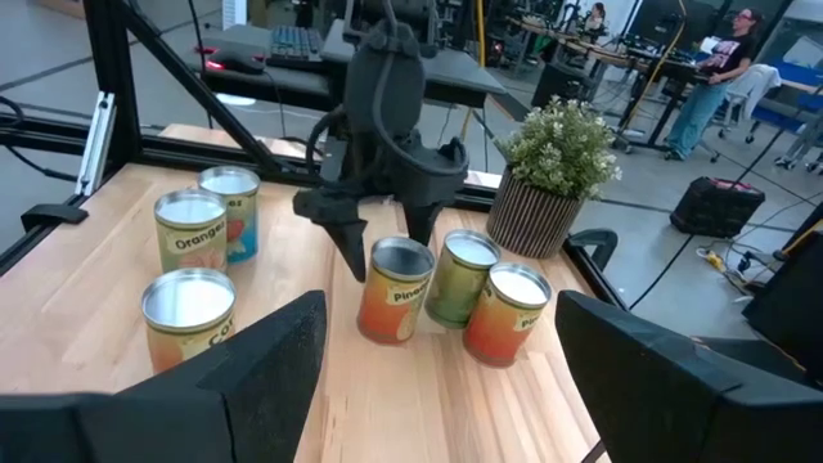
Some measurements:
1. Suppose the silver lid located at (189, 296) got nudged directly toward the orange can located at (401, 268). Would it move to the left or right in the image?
Right
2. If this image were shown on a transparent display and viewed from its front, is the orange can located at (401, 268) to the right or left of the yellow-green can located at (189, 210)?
Right
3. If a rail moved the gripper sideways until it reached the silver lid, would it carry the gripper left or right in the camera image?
Left
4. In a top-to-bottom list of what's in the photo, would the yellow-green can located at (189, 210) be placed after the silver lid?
No
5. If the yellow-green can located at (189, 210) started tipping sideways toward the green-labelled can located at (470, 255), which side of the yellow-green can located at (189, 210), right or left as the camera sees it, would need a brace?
Right
